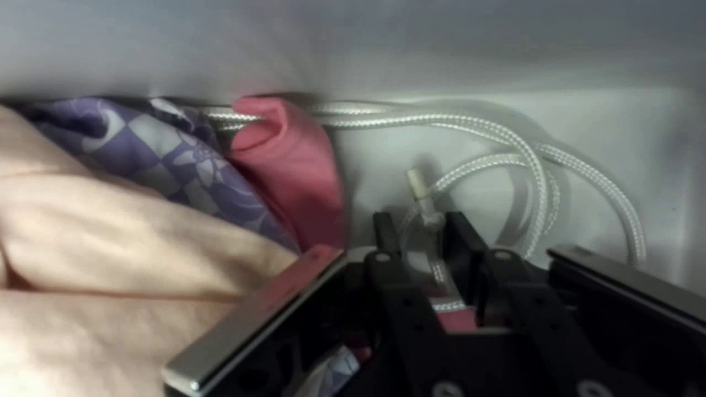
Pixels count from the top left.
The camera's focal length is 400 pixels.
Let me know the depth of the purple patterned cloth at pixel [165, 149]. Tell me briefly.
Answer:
6.1 inches, roughly.
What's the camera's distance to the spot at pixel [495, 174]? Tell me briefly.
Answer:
Roughly 7.4 inches from the viewpoint.
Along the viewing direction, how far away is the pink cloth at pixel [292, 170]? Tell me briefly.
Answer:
It's roughly 6.6 inches from the lens.
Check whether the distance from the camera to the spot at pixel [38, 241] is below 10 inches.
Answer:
Yes.
